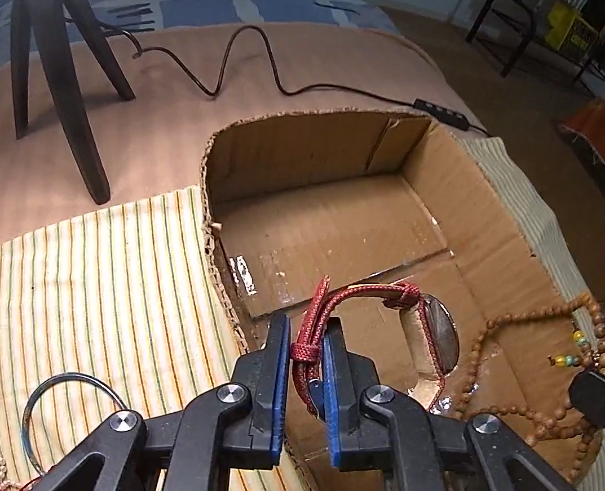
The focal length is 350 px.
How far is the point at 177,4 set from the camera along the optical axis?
1.304ft

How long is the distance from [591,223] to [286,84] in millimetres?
1199

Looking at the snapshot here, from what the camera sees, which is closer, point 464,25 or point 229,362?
point 229,362

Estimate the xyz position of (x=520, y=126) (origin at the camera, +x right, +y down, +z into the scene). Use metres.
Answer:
(0.826, -0.448, 1.075)

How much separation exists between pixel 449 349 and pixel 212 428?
8.4cm

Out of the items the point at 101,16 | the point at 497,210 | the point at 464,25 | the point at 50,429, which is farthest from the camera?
the point at 464,25

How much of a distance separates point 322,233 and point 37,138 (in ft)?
0.818

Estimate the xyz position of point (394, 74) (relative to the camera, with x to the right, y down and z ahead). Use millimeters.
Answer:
(110, -205, 371)

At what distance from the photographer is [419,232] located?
0.237 m

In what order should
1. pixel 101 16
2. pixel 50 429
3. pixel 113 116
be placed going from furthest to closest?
pixel 101 16 > pixel 113 116 > pixel 50 429

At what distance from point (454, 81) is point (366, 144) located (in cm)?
116.4

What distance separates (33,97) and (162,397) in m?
0.305

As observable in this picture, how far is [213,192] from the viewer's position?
0.202m

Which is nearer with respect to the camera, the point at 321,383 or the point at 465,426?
the point at 465,426

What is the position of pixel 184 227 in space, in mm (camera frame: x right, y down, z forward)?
(-73, -11, 206)

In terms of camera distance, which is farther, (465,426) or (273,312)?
(273,312)

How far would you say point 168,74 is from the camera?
0.287 m

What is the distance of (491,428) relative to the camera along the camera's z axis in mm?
61

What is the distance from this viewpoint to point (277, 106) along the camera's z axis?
0.289 metres

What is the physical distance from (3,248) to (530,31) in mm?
1792

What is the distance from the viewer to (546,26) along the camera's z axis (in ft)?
3.978

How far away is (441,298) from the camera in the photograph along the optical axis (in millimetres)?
218

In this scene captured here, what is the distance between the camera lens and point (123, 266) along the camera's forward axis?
184 millimetres
